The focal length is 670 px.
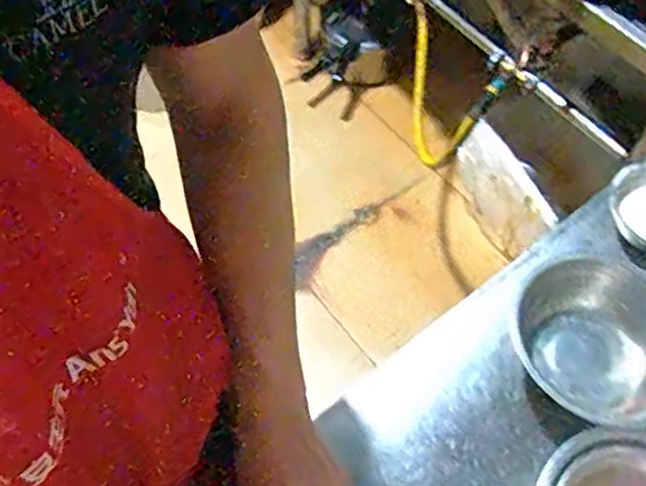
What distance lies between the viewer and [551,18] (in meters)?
1.175

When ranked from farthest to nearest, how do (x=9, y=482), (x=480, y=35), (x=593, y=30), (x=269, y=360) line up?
(x=480, y=35) → (x=593, y=30) → (x=269, y=360) → (x=9, y=482)

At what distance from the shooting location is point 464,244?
194.7 centimetres

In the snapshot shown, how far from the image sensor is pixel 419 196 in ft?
6.704

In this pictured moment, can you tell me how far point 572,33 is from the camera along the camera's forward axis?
115.0cm

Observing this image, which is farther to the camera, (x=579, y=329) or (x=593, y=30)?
(x=593, y=30)

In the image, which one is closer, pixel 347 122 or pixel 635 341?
pixel 635 341

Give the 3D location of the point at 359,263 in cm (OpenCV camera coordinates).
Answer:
(10.5, 5.8, 189.1)

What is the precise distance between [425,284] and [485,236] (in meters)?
0.230

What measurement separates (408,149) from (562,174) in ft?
1.935

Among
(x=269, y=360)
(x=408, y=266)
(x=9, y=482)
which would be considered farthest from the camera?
(x=408, y=266)

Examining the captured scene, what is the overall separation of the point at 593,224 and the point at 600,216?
0.012m

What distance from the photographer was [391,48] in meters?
2.072

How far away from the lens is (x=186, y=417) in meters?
0.450

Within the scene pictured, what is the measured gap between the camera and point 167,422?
1.450 ft

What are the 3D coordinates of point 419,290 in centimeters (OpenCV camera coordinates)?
(26.1, 12.8, 180.4)

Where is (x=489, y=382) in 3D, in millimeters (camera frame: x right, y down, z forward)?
(177, 148, 708)

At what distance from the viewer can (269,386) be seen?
48.4 cm

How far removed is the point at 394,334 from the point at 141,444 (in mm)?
1381

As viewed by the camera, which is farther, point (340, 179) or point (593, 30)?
point (340, 179)

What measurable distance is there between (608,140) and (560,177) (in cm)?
32.8

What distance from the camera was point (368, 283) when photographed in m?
1.864

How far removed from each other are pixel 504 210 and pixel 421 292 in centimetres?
30.6
